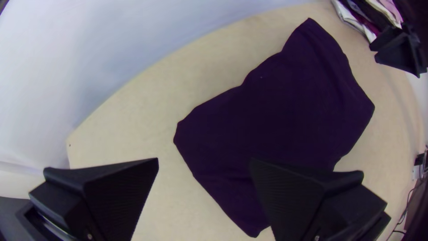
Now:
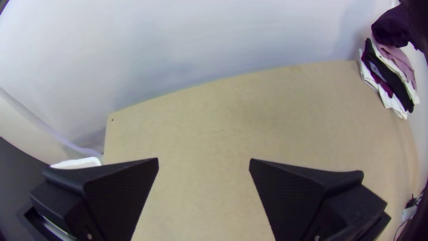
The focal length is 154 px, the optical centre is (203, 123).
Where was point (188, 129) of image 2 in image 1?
[132, 137]
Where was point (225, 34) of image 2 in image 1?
[148, 7]
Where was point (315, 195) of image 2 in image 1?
on the gripper
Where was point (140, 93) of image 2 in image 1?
[87, 106]
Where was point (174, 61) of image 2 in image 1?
[103, 61]
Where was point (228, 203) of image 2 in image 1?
[196, 217]
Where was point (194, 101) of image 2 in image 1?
[132, 99]
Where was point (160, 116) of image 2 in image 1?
[104, 129]
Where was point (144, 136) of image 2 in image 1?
[97, 156]
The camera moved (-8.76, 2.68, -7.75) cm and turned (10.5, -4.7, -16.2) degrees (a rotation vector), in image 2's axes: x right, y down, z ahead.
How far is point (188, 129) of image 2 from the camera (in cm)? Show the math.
Same point in image 1: (132, 137)
Lens distortion: too large to triangulate
Depth by eye ≈ 35.3 cm
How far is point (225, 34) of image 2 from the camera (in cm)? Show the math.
Same point in image 1: (148, 7)
Lens distortion: too large to triangulate
Depth by eye ≈ 36.3 cm
